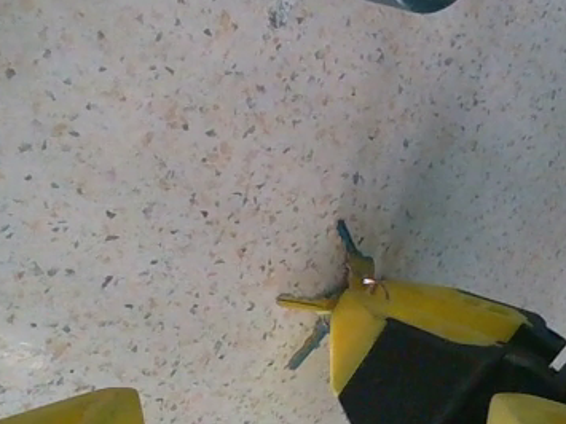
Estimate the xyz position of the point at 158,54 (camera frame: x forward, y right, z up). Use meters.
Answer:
(0.167, -0.033, 0.042)

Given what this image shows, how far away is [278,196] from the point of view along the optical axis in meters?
0.213

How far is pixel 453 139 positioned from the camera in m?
0.257

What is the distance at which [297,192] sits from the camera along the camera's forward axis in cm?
21.7

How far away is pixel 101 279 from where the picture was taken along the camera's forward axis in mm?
186

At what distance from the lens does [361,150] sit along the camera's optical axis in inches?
8.94

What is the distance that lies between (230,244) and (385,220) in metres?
0.073

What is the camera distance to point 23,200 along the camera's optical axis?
16.2cm

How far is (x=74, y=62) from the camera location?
0.155 metres

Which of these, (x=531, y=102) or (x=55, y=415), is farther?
(x=531, y=102)

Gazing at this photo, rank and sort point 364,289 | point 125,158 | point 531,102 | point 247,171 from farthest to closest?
point 531,102
point 364,289
point 247,171
point 125,158

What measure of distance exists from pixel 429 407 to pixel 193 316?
83 millimetres

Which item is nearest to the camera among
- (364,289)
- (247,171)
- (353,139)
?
(247,171)

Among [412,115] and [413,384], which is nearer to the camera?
[413,384]

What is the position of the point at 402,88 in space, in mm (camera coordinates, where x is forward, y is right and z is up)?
(227, 44, 46)

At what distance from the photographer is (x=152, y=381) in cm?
21.4

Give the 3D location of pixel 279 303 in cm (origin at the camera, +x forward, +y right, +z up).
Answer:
(23.4, -0.1, -3.4)

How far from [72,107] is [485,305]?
0.176m

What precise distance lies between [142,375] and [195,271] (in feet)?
0.131

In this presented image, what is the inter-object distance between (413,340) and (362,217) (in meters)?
0.058

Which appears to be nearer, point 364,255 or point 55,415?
point 55,415

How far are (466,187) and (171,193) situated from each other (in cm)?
14.6

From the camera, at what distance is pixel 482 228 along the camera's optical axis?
0.299m
